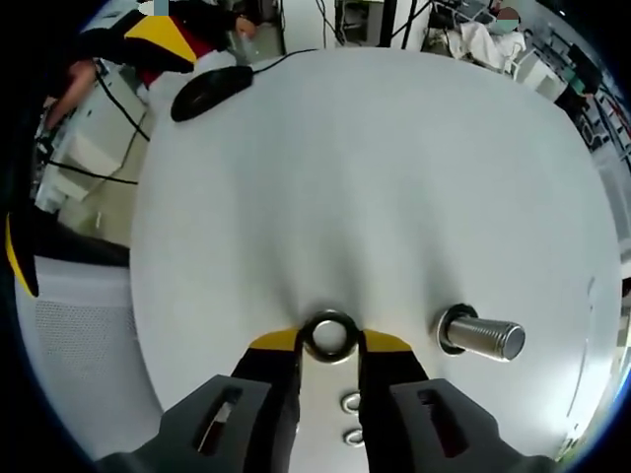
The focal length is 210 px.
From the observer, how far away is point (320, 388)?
0.11 metres

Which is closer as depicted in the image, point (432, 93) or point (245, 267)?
point (245, 267)

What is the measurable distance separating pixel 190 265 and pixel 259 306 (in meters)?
0.07

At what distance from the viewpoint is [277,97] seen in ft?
0.57

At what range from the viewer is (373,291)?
12.6cm

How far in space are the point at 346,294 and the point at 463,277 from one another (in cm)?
8.7

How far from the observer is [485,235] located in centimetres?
13.1

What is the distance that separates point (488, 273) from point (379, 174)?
116mm

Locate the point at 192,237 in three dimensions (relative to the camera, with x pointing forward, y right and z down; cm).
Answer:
(14.1, -10.1, -0.2)

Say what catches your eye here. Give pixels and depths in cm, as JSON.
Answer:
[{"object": "white table", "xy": [375, 177], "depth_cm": 14.5}, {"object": "upright bolt", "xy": [482, 338], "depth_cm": 6.9}, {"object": "large washer", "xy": [327, 336], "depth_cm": 12.1}]

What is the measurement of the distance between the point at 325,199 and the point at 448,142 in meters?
0.13

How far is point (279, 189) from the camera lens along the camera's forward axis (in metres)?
0.15

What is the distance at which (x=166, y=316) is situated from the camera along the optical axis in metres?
0.13

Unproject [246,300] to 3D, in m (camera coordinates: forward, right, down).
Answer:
(0.128, -0.050, 0.039)

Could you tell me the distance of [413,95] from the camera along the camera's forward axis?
17.0 centimetres

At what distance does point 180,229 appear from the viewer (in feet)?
0.47

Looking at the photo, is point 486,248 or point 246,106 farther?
point 246,106
